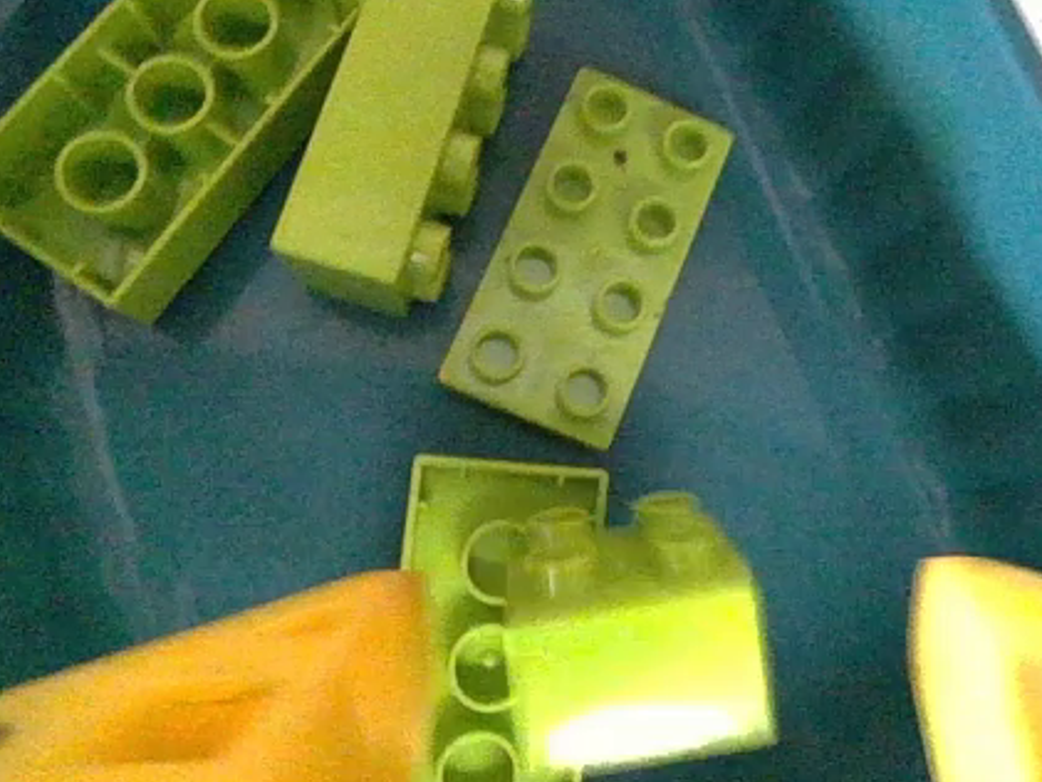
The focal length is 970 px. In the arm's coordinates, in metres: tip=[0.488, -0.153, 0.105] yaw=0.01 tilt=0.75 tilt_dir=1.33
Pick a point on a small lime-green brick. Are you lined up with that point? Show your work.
Small lime-green brick: at (637, 657)
Where the gripper would land if it went straight down: (645, 603)
Gap right in the picture ≈ -0.001 m
Gap up in the picture ≈ -0.005 m
Picture right, in the arm's axes = (cos(yaw), sin(yaw)) = (cos(0.01), sin(0.01)) = (1.000, 0.010)
Picture up, in the arm's axes = (-sin(yaw), cos(yaw)) = (-0.010, 1.000)
Move = gap right × picture right + gap up × picture up = -0.001 × (1.000, 0.010) + (-0.005) × (-0.010, 1.000) = (-0.001, -0.005) m
Goal = tip + move = (0.488, -0.153) + (-0.001, -0.005) = (0.487, -0.158) m
Length of the move = √((-0.001)² + (-0.005)²) = 0.005 m
Lined up (within 0.02 m)? 0.005 < 0.02, so yes
